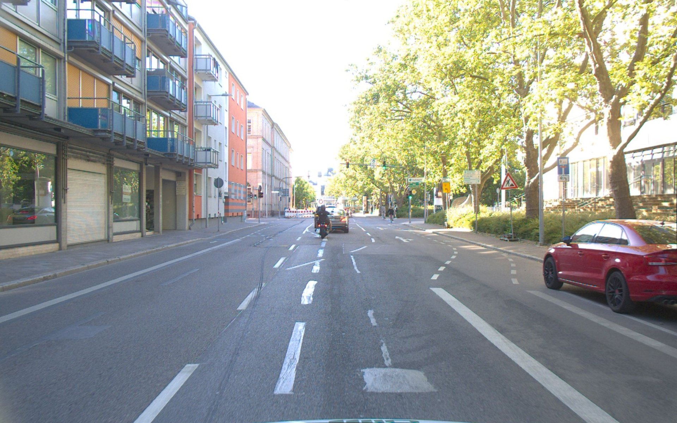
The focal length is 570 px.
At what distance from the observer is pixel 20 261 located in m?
15.2

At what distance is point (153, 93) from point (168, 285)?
17.4 m

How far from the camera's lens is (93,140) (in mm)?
19287

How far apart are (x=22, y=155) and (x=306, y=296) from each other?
41.3 ft

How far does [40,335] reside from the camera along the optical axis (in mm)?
7107

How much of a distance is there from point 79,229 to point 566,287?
16332 mm

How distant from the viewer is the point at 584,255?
10.2 meters

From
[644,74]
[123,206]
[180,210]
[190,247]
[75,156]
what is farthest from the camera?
[180,210]

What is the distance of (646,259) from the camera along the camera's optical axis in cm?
848

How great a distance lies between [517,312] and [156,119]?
85.9 feet

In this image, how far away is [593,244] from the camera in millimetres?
10011

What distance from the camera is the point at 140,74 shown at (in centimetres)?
2641

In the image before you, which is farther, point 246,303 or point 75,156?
point 75,156

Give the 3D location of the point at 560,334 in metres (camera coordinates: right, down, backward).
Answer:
(2.73, 1.52, -7.17)

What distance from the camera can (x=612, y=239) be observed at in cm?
933

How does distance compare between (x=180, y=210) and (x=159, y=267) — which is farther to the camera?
(x=180, y=210)

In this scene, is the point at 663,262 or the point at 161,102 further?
the point at 161,102

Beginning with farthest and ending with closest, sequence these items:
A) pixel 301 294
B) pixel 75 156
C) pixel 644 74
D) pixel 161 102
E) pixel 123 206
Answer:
pixel 161 102 → pixel 123 206 → pixel 75 156 → pixel 644 74 → pixel 301 294

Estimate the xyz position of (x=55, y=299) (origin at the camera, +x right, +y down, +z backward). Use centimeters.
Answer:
(-511, 155, -1009)

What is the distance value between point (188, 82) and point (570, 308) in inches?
1189

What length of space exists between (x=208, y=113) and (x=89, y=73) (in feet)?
49.9

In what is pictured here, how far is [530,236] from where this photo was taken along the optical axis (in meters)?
25.1

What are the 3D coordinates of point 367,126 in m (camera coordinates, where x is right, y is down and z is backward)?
(1.74, -5.86, -42.72)
